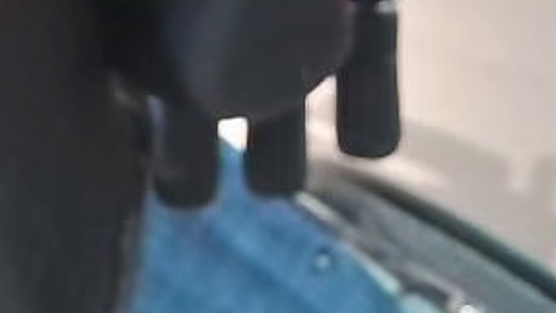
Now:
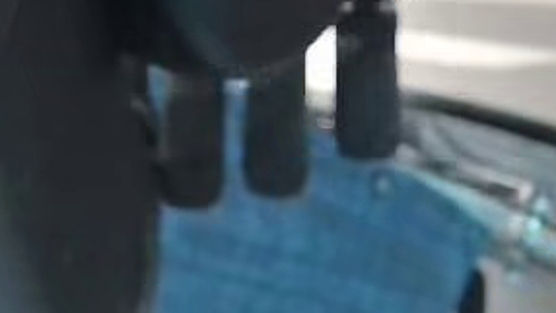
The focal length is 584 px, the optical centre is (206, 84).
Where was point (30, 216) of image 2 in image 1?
on the gripper
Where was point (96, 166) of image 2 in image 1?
on the gripper
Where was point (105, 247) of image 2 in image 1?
on the gripper
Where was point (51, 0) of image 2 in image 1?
on the gripper
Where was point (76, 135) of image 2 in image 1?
on the gripper
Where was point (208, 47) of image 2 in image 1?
on the gripper
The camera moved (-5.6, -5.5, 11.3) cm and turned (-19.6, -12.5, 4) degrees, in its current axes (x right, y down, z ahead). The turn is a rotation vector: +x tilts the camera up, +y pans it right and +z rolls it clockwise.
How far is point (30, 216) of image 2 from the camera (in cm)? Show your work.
Same point in image 1: it moves with the camera, so can't triangulate
Depth by eye ≈ 7.2 cm
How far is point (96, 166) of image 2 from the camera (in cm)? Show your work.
Same point in image 1: it moves with the camera, so can't triangulate
Depth by eye ≈ 8.0 cm
